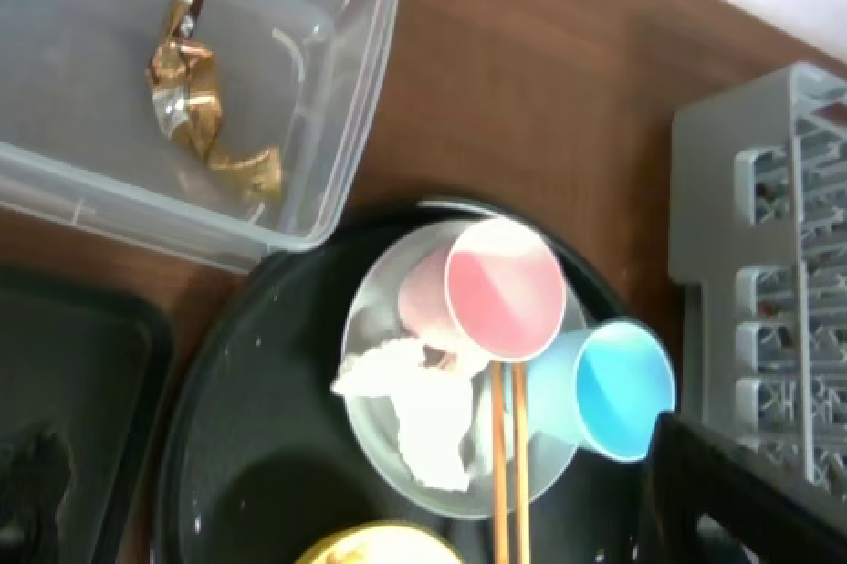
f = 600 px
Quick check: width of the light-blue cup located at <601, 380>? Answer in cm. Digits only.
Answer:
8.4
